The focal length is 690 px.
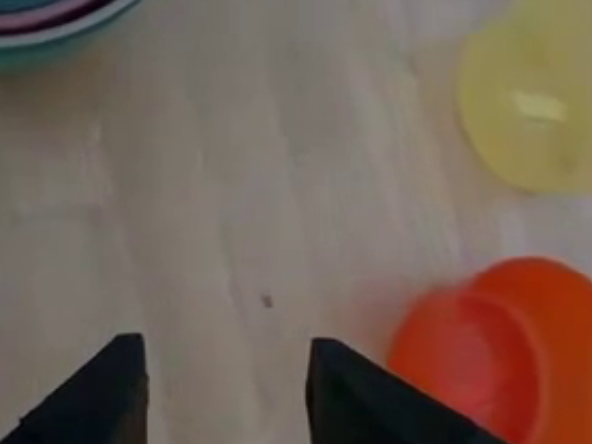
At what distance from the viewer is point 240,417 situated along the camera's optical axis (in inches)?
12.46

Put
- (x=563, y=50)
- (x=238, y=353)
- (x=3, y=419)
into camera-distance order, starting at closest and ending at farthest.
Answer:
(x=3, y=419), (x=238, y=353), (x=563, y=50)

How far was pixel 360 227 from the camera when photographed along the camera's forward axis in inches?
14.27

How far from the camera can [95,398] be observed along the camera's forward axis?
0.079m

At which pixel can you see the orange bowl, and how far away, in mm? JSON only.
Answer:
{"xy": [524, 366], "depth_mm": 391}

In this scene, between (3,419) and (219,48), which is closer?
(3,419)

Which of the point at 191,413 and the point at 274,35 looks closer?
the point at 191,413

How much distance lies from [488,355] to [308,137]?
0.483 ft

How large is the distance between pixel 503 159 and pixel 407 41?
83 mm

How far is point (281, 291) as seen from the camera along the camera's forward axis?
1.102 feet

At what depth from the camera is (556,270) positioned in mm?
364

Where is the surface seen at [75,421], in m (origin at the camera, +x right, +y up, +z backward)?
(-0.024, -0.022, -0.072)

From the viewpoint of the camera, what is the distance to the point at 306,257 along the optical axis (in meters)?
0.346

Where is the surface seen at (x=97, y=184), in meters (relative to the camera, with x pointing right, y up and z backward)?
(-0.089, 0.017, -0.302)

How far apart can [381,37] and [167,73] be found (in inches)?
4.86

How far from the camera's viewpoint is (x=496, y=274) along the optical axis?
376mm

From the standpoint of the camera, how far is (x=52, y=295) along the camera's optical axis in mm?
285

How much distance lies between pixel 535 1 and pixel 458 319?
0.196 metres
